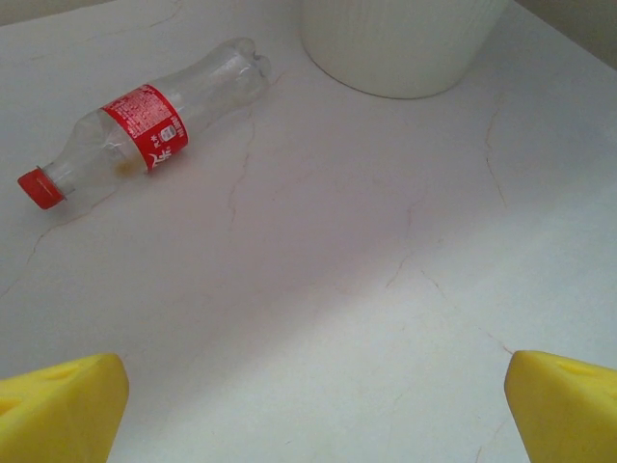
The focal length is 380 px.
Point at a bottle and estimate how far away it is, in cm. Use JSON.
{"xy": [119, 142], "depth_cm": 30.3}
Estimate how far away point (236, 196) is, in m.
0.348
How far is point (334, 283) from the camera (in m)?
0.316
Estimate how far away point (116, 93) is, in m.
0.395
